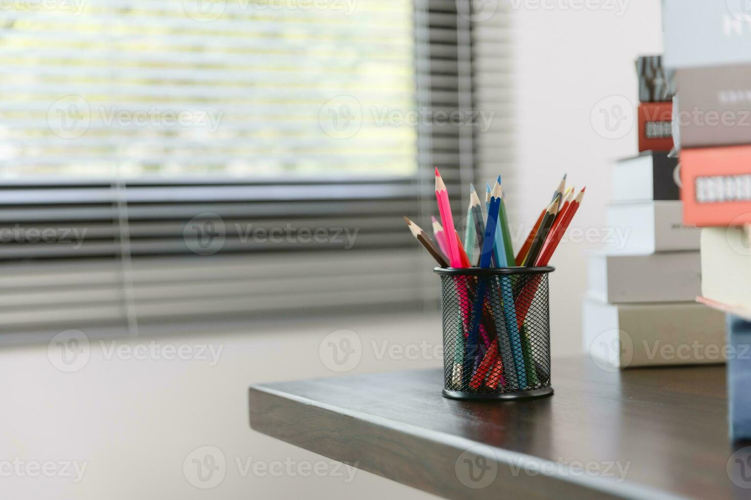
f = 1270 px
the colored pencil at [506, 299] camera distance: 38 inches
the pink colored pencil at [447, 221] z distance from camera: 39 inches
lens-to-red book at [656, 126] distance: 46 inches
